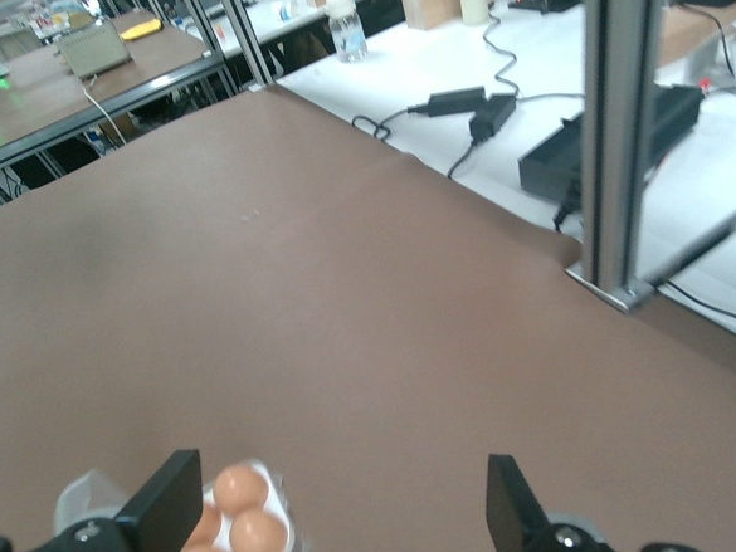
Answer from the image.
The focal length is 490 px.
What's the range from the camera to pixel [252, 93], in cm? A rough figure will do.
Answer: It's about 132 cm away.
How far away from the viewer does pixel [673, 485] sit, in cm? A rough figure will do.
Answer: Its depth is about 35 cm.
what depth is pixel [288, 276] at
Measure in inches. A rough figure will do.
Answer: That's 26 in.
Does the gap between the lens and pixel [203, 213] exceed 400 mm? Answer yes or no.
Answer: yes
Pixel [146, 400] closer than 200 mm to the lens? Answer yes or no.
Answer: no
